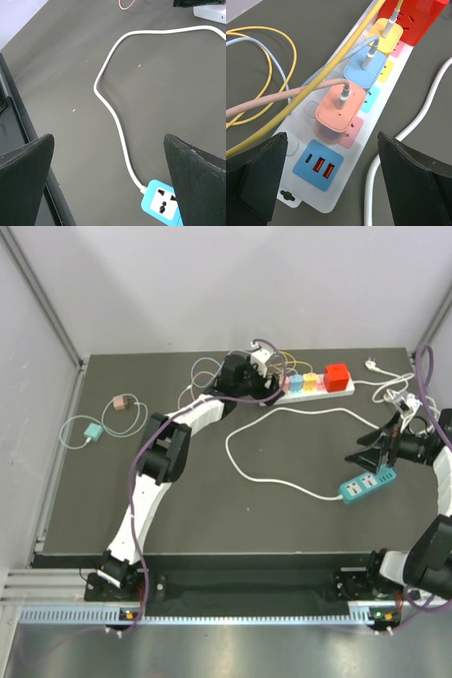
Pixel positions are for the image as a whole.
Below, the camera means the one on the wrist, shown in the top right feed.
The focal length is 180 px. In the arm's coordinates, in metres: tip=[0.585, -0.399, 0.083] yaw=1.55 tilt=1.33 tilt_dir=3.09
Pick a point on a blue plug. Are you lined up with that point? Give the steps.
Blue plug: pixel (367, 71)
Going straight down, the gripper lands at: (331, 137)
Error right in the picture ≈ 0.028 m
Error up in the picture ≈ 0.050 m
Picture right, in the arm's axes = (cos(yaw), sin(yaw)) = (cos(1.55), sin(1.55)) = (0.021, 1.000)
Picture up, in the arm's axes = (-sin(yaw), cos(yaw)) = (-1.000, 0.021)
Move = error right * picture right + error up * picture up = 0.028 * (0.021, 1.000) + 0.050 * (-1.000, 0.021) = (-0.049, 0.029) m
New position = tip + move = (0.585, -0.399) + (-0.049, 0.029) = (0.536, -0.370) m
Length of the move = sqrt((-0.049)^2 + 0.029^2) = 0.057 m
Lined up (within 0.02 m)? 0.057 >= 0.02, so no
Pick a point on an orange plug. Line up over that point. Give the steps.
Orange plug: pixel (340, 110)
Going straight down, the gripper lands at: (331, 137)
Error right in the picture ≈ 0.005 m
Error up in the picture ≈ 0.013 m
Picture right, in the arm's axes = (cos(yaw), sin(yaw)) = (cos(1.55), sin(1.55)) = (0.021, 1.000)
Picture up, in the arm's axes = (-sin(yaw), cos(yaw)) = (-1.000, 0.021)
Move = error right * picture right + error up * picture up = 0.005 * (0.021, 1.000) + 0.013 * (-1.000, 0.021) = (-0.013, 0.005) m
New position = tip + move = (0.585, -0.399) + (-0.013, 0.005) = (0.572, -0.394) m
Length of the move = sqrt((-0.013)^2 + 0.005^2) = 0.014 m
Lined up already (within 0.02 m)? 0.014 < 0.02, so yes
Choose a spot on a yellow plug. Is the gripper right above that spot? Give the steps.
Yellow plug: pixel (387, 33)
Going straight down, the gripper lands at: (331, 137)
Error right in the picture ≈ 0.049 m
Error up in the picture ≈ 0.089 m
Picture right, in the arm's axes = (cos(yaw), sin(yaw)) = (cos(1.55), sin(1.55)) = (0.021, 1.000)
Picture up, in the arm's axes = (-sin(yaw), cos(yaw)) = (-1.000, 0.021)
Move = error right * picture right + error up * picture up = 0.049 * (0.021, 1.000) + 0.089 * (-1.000, 0.021) = (-0.088, 0.051) m
New position = tip + move = (0.585, -0.399) + (-0.088, 0.051) = (0.497, -0.348) m
Length of the move = sqrt((-0.088)^2 + 0.051^2) = 0.102 m
Lined up (within 0.02 m)? 0.102 >= 0.02, so no
